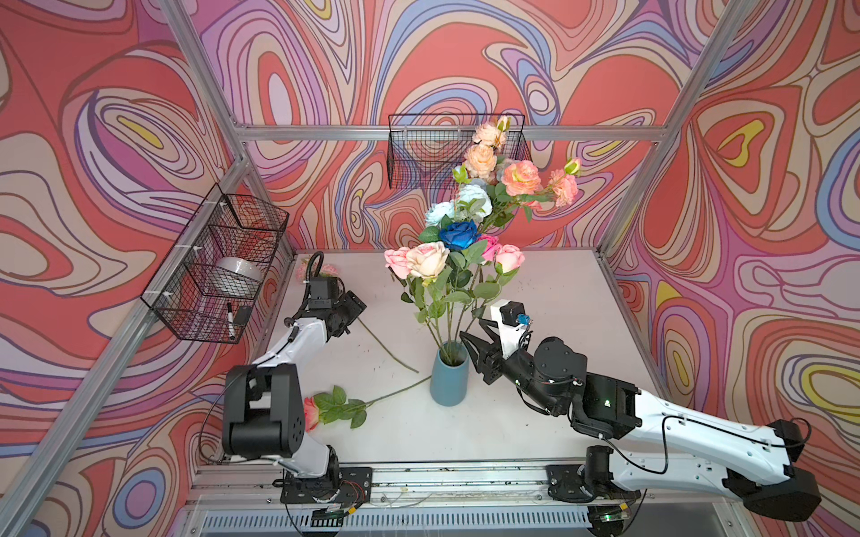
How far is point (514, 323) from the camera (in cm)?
50.6
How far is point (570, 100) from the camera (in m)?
0.901
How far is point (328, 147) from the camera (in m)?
0.977
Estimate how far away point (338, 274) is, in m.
1.142
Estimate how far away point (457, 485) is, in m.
0.756
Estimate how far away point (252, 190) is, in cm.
102.4
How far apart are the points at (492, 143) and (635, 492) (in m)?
0.765
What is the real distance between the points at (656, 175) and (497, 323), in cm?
85.2
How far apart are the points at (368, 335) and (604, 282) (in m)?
0.824
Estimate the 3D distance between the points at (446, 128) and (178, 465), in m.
1.030
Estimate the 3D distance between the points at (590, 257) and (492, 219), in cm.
63.9
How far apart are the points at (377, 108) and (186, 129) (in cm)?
46.0
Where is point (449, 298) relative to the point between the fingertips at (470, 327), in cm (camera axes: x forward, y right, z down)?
0.9, -4.1, -5.5
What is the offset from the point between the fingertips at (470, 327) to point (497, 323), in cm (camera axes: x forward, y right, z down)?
-10.1, 3.1, -1.9
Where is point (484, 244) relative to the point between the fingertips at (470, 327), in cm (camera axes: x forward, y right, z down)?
-3.3, 2.1, -15.6
